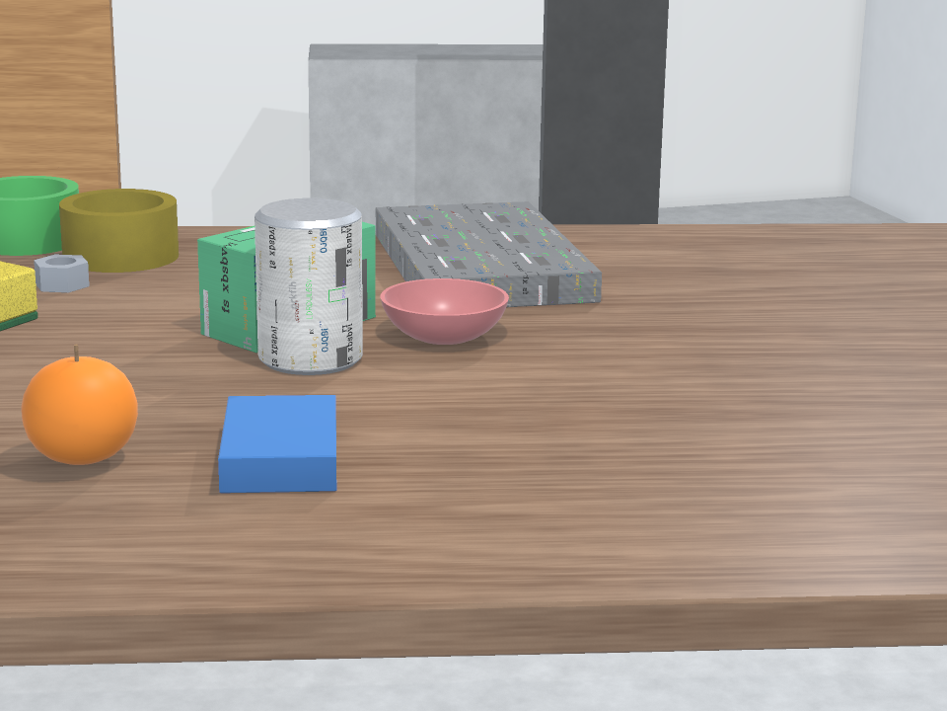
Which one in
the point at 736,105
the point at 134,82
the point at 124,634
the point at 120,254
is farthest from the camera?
the point at 736,105

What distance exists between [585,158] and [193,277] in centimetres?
251.5

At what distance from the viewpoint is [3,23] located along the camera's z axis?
392.4 centimetres

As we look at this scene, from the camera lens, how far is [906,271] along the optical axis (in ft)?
4.909

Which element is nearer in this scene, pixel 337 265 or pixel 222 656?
pixel 222 656

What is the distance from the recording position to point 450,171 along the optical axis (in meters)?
4.522

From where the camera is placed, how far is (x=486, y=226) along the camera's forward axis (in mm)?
1515

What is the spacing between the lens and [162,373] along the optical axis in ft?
4.004

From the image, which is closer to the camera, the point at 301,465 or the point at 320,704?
the point at 301,465

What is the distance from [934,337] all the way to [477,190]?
326.3cm

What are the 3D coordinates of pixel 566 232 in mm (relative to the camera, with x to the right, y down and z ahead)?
(85, -112, 1602)

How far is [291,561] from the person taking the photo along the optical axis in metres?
0.939

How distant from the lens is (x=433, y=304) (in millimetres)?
1339

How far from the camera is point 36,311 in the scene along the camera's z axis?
52.45 inches

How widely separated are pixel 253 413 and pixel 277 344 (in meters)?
0.138

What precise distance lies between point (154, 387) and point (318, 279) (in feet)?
0.436

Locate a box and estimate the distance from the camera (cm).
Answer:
[278, 444], 103.6 cm

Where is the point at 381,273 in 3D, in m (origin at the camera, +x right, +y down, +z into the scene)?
(-0.077, -0.069, 1.467)
